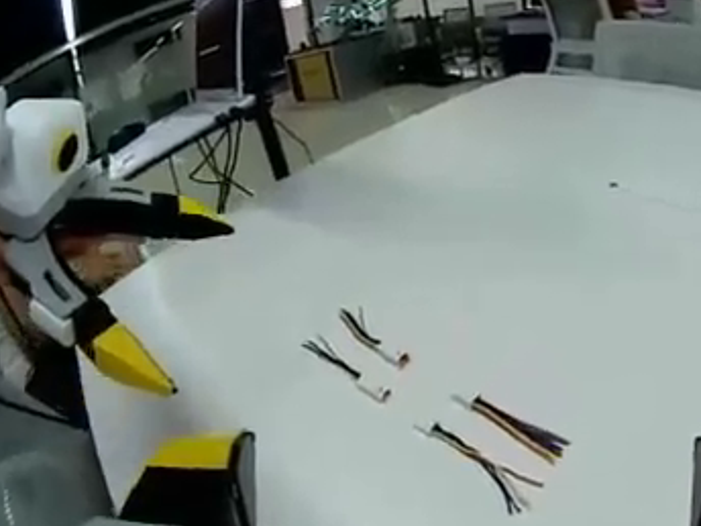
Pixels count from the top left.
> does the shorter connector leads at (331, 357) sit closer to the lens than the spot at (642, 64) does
Yep.
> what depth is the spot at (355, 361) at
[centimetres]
Approx. 32.7 cm.
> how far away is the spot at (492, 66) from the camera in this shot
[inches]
Approx. 167.5 in.
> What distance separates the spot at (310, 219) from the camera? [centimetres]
Approx. 56.7 cm.
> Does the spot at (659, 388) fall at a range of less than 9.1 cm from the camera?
Nope.
